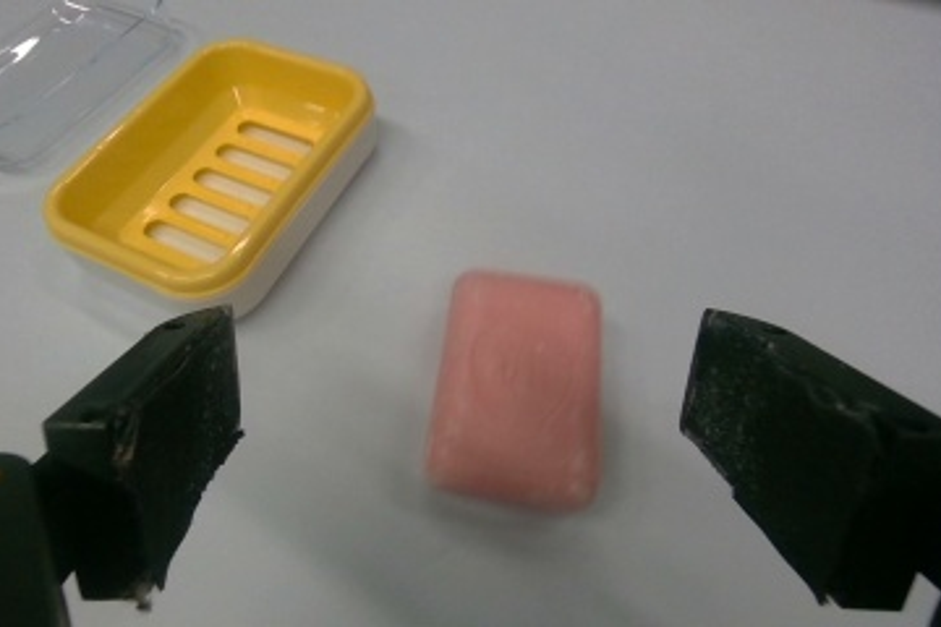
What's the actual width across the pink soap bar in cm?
5.0
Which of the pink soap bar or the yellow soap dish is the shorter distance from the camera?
pink soap bar
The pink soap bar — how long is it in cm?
7.6
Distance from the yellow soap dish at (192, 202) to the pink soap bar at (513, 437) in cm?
17.4
